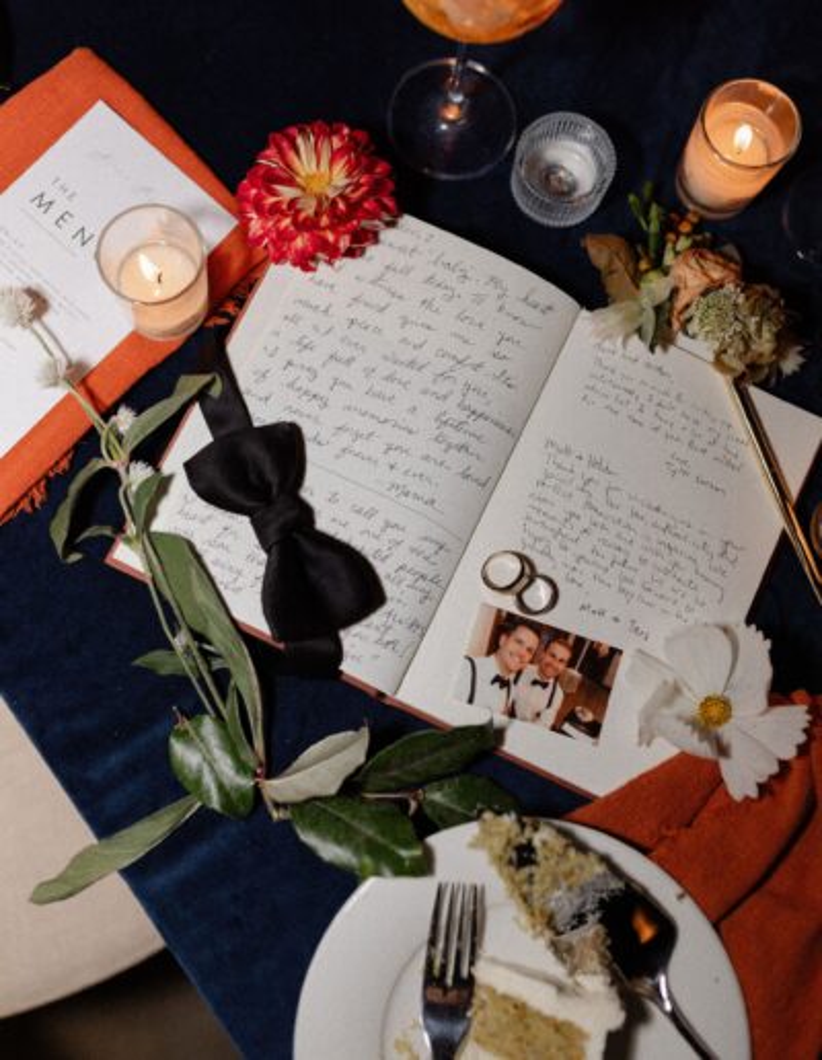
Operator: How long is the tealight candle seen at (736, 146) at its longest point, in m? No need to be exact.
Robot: 0.07 m
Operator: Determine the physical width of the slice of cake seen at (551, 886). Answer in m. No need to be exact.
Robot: 0.04 m
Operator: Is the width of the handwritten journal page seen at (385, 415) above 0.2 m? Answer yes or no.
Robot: No
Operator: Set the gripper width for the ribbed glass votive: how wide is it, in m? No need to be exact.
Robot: 0.05 m
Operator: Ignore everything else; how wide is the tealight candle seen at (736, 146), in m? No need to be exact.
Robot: 0.04 m
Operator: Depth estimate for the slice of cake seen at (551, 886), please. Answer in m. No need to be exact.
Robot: 0.66 m
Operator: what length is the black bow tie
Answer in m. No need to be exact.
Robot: 0.14 m
